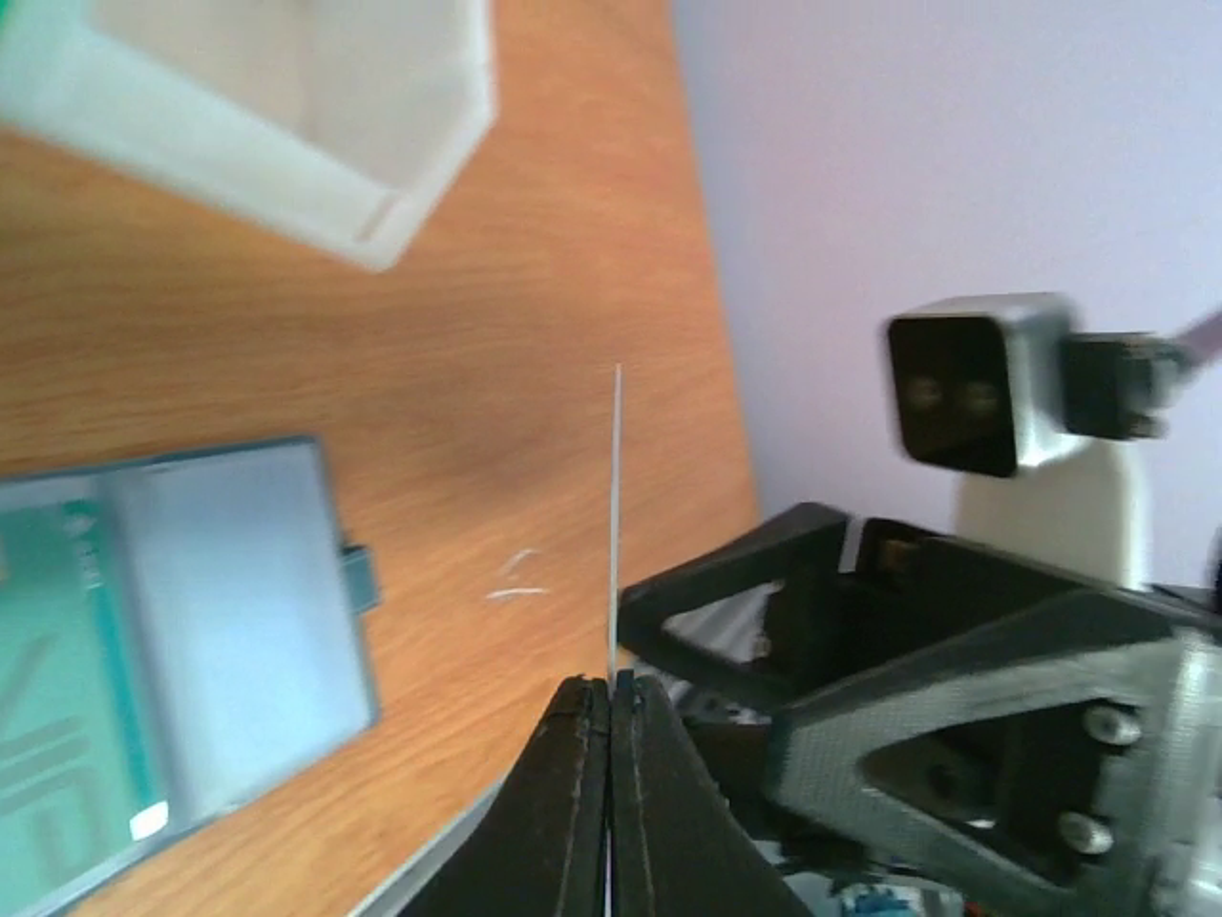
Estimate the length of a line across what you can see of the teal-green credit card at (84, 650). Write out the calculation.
Actual span ≈ 8.6 cm
Endpoints: (84, 501), (84, 872)
Apparent span = 872 − 501 = 371 px
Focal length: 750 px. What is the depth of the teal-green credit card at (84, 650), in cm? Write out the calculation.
Depth = focal length × actual span ÷ apparent span = 750 × 8.6 ÷ 371 = 17.4 cm
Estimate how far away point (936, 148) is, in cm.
60.0
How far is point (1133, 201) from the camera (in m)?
0.55
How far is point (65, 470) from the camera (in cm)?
18.6
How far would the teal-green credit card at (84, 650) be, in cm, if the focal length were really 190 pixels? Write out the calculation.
Depth = focal length × actual span ÷ apparent span = 190 × 8.6 ÷ 371 = 4.4 cm
